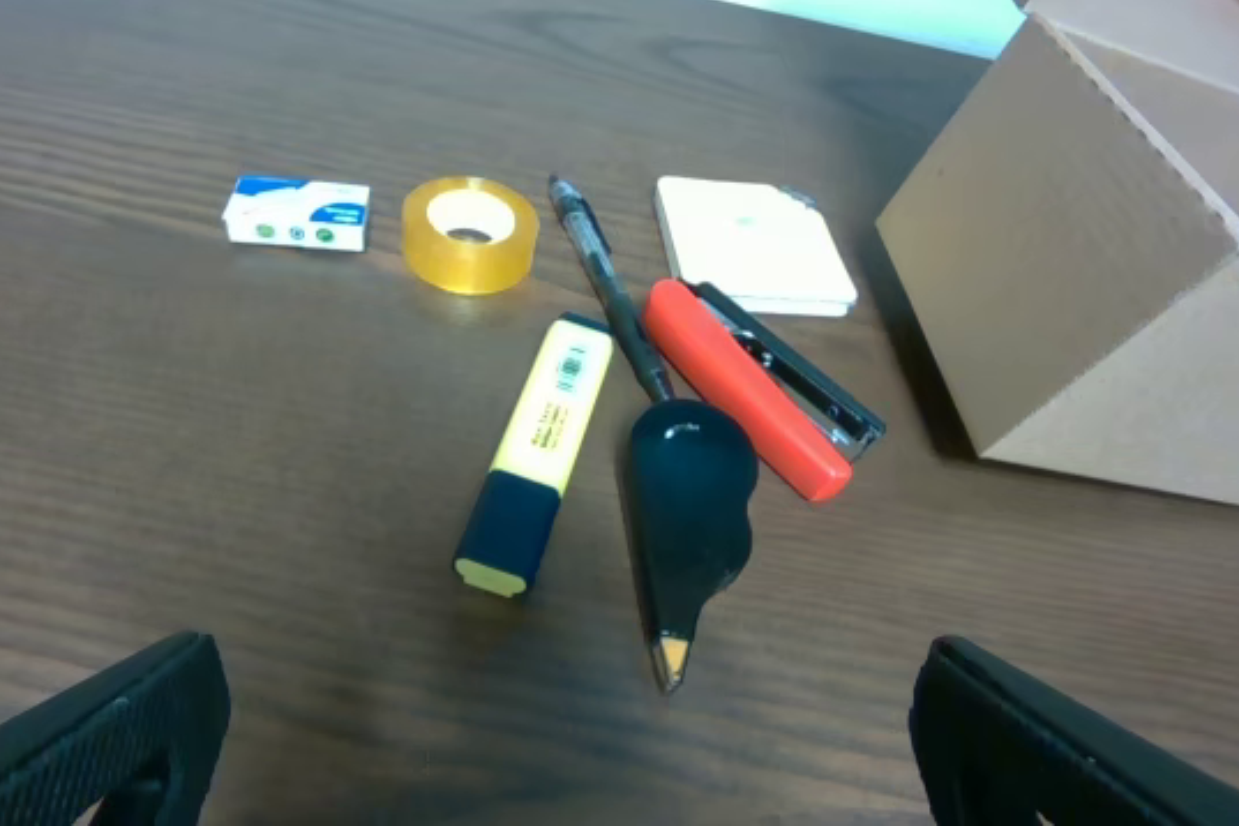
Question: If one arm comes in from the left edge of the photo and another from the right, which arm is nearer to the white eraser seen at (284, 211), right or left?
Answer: Left

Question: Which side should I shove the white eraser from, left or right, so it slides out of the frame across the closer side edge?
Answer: Right

